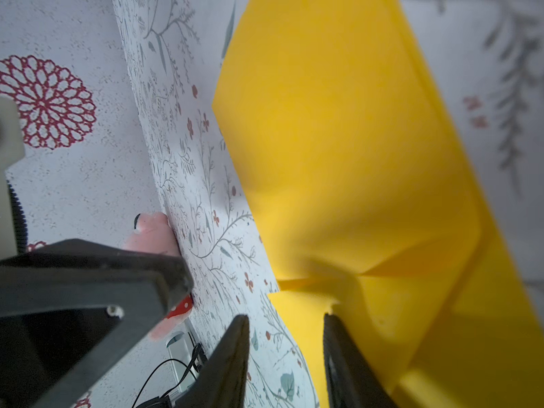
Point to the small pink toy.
(153, 233)
